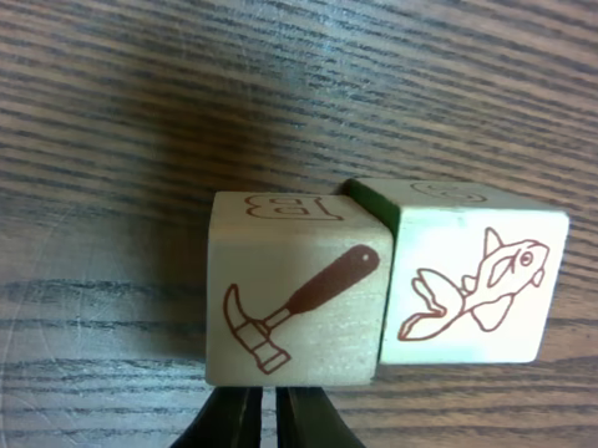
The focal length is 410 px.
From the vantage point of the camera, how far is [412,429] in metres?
0.118

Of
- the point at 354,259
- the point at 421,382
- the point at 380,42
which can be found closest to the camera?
the point at 354,259

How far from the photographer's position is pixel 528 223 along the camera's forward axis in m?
0.070

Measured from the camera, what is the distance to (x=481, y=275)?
2.79 inches

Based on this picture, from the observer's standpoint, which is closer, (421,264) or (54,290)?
(421,264)

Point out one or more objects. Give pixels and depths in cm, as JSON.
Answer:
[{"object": "cream wooden hammer cube", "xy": [295, 305], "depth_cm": 6.4}, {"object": "cream fish cube", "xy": [470, 286], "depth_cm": 7.1}]

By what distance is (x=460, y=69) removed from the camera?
0.304ft

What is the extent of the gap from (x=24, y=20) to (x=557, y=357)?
0.510 feet

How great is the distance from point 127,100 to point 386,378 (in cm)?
9.5

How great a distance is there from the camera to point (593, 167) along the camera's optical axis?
0.105m

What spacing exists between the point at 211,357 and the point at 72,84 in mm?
62

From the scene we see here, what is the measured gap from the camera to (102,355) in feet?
0.316

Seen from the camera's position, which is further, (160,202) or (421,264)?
(160,202)

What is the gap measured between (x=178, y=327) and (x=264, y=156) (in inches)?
1.85

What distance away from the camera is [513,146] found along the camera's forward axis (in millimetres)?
100

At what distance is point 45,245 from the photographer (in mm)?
87

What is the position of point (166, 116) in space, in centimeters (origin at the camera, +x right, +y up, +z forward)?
(-2.9, 2.3, 8.5)

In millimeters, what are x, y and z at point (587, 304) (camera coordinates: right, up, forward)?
(78, -22, 116)
